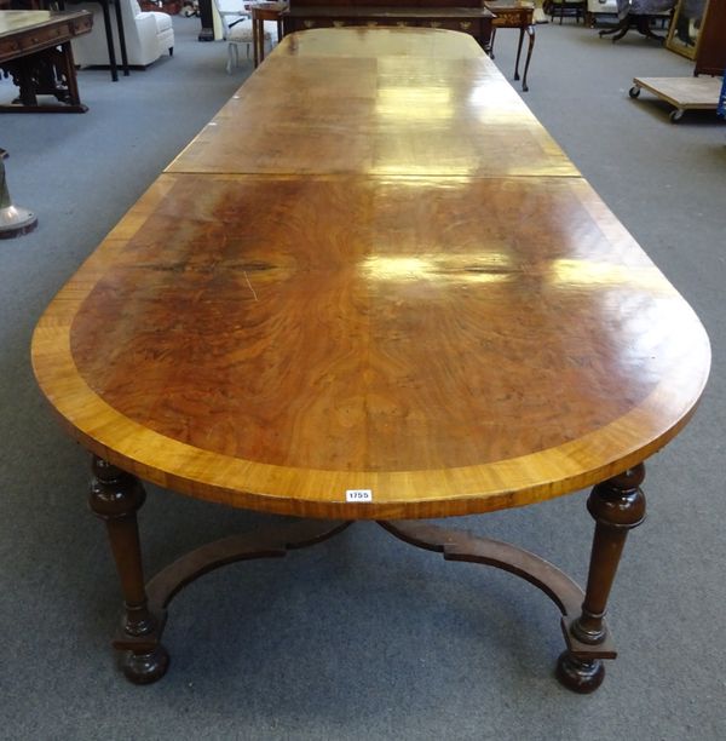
Operator: What's the z-distance of the bulbous table foot at pixel x=145, y=665 from the camera, in metres?
Robot: The bulbous table foot at pixel x=145, y=665 has a depth from the camera of 2.3 meters.
Operator: Camera distance of the spot at x=559, y=459, in metres?
Robot: The distance between the lens and the spot at x=559, y=459 is 1.8 meters.
Operator: how far between the bulbous table foot at pixel x=145, y=665 and the spot at x=552, y=465
Report lengths in metres.
Robot: The bulbous table foot at pixel x=145, y=665 and the spot at x=552, y=465 sit about 1.0 meters from each other.
